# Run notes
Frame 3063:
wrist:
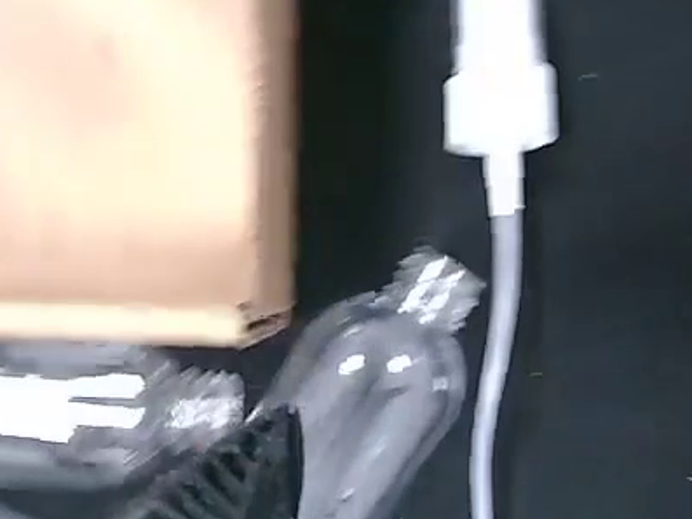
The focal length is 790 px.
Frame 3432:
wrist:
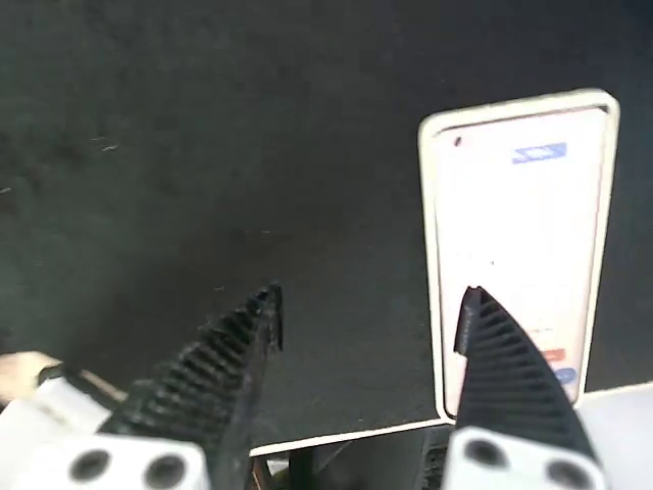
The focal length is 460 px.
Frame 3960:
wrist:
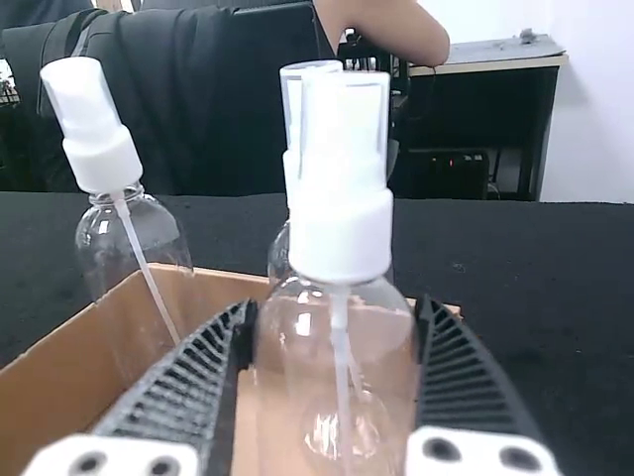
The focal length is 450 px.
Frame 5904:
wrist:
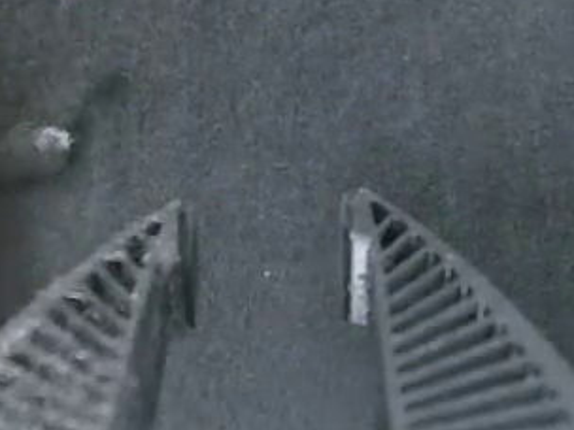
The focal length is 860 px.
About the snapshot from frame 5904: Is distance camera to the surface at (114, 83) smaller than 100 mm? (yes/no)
no

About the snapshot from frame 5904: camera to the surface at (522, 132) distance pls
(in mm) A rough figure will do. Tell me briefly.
Approximately 205 mm.

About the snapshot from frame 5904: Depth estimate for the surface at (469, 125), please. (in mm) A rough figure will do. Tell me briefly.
Somewhere near 204 mm.

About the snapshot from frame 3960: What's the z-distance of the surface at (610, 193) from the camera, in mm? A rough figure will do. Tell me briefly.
Looks like 1663 mm.

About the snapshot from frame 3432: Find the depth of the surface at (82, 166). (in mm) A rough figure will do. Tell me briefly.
Around 191 mm.

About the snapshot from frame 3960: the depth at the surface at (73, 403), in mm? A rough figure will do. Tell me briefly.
Depth: 192 mm.

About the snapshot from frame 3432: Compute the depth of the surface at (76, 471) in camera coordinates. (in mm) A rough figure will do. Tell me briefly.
It's roughly 72 mm from the lens.

